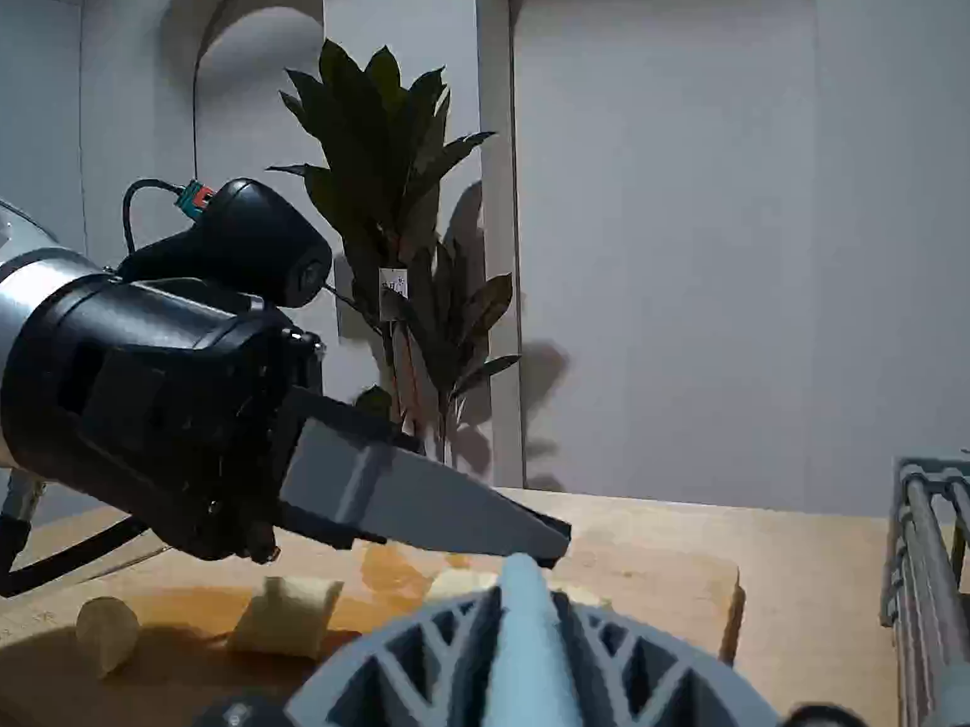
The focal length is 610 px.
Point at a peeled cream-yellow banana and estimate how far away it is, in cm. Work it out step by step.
Location: (284, 616)
Opposite edges: (280, 656), (290, 576)
Span in the image = √((290 - 280)² + (656 - 576)²) = 81 px
Actual span ≈ 3.4 cm
Distance from the camera = focal length · actual span / span in the image = 610 · 3.4 / 81 = 25.6 cm
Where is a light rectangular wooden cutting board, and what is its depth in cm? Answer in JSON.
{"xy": [29, 671], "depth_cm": 24.2}
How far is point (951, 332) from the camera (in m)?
1.169
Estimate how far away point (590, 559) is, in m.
0.351
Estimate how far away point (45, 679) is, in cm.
23.7
